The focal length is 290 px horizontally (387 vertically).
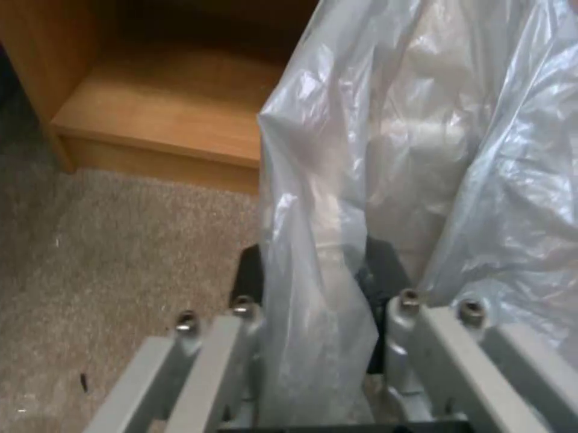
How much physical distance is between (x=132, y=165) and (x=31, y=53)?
0.14 m

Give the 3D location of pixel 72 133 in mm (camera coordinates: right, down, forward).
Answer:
(-284, -85, 381)

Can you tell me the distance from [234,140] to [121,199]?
16.8 centimetres

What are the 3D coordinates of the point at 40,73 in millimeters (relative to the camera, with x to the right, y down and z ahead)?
(-301, -134, 353)

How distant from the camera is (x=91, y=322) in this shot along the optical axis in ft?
1.08

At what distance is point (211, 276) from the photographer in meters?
0.37

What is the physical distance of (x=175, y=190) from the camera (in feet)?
1.39

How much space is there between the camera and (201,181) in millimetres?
425

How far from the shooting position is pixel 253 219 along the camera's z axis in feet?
1.38

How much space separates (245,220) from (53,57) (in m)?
0.29

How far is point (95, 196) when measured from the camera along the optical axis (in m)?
0.40

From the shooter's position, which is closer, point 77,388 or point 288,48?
point 77,388

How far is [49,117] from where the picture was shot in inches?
14.69

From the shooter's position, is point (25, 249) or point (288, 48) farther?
point (288, 48)

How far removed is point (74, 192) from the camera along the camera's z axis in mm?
401

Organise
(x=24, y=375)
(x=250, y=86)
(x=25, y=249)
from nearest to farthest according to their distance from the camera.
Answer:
(x=24, y=375)
(x=25, y=249)
(x=250, y=86)

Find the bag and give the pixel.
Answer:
(362, 181)

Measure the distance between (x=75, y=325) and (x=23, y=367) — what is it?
0.05 m
